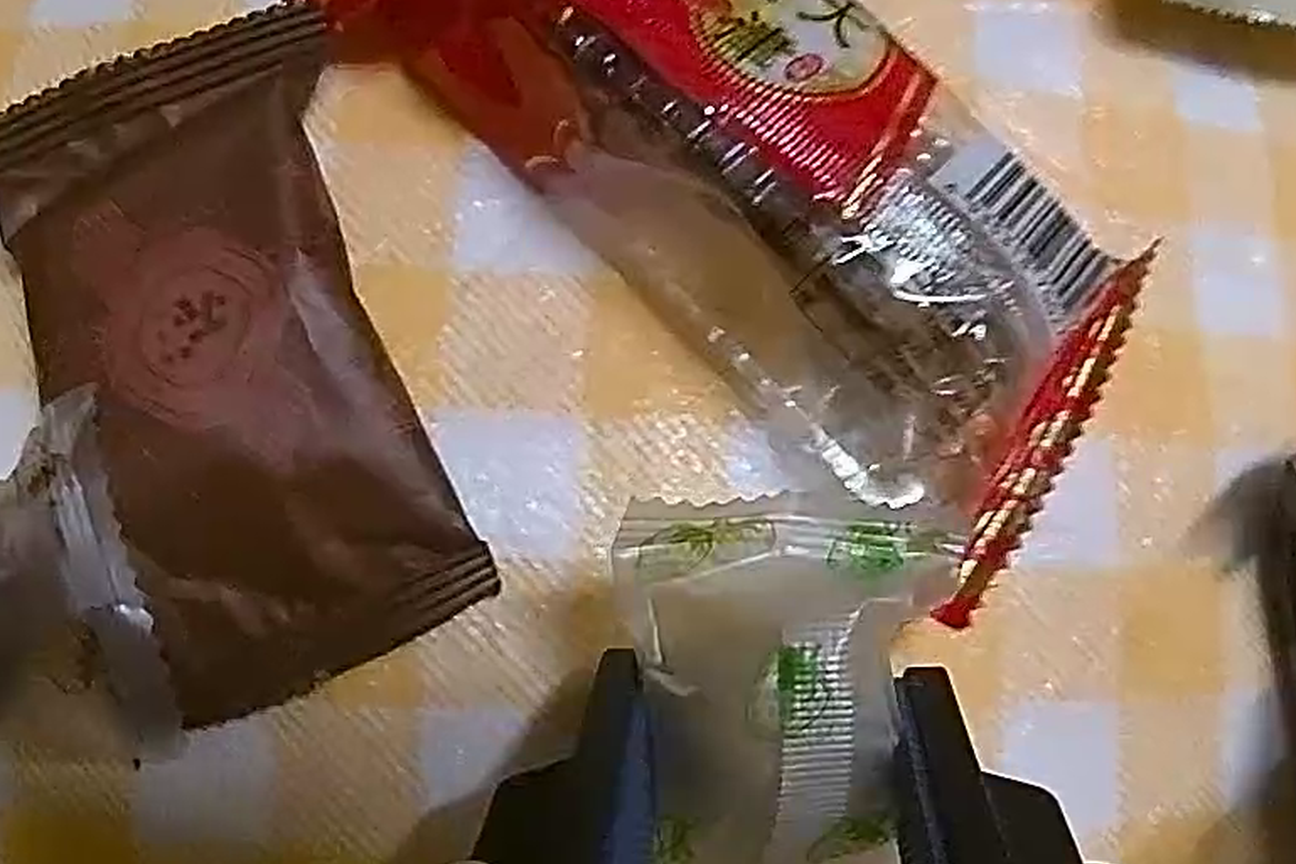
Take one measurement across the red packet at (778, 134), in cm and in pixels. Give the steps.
True span ≈ 4.7 cm
Endpoints: (637, 286), (881, 25)
Apparent span = √((881 − 637)² + (286 − 25)²) = 357 px
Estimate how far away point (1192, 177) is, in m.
0.17
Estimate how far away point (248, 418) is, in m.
0.12
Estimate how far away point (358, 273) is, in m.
0.14
